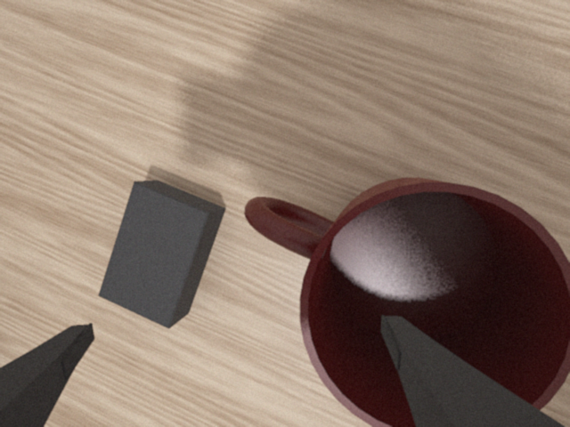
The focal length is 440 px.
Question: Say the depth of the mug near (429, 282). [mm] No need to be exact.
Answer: 227mm.

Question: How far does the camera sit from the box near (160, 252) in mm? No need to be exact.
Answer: 229mm.

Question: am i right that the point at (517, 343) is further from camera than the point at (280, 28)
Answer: No.

